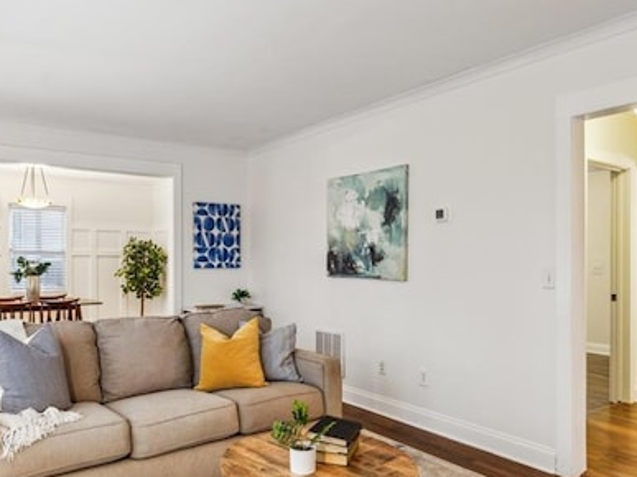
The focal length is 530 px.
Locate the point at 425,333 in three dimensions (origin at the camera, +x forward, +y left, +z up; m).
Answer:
(4.08, -0.79, -0.72)

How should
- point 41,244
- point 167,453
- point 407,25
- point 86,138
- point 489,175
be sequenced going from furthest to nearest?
point 41,244
point 86,138
point 489,175
point 407,25
point 167,453

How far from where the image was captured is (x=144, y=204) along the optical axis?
25.7 ft

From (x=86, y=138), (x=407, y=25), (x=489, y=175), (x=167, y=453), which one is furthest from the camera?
(x=86, y=138)

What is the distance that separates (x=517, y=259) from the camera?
11.6ft

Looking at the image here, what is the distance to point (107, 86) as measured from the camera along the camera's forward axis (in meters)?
3.72

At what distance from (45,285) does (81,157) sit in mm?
2950

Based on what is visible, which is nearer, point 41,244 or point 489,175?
point 489,175

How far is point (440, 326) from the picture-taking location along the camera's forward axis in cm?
398

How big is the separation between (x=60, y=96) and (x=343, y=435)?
3297 millimetres

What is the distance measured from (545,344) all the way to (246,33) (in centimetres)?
256

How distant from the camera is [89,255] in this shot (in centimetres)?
728

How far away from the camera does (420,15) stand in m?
2.91

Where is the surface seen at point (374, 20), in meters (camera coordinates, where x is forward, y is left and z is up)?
(2.94, -0.28, 1.16)

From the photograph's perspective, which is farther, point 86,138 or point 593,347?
point 593,347

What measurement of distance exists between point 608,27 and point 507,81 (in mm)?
625

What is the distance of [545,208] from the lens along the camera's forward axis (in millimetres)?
3409

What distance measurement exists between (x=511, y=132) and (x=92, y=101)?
3.07m

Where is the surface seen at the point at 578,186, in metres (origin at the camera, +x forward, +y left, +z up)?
(3.33, -1.50, 0.30)

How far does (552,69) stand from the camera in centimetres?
342

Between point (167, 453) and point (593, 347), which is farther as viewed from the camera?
point (593, 347)

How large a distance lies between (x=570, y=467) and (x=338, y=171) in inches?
113

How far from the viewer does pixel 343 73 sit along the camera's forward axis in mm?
3732
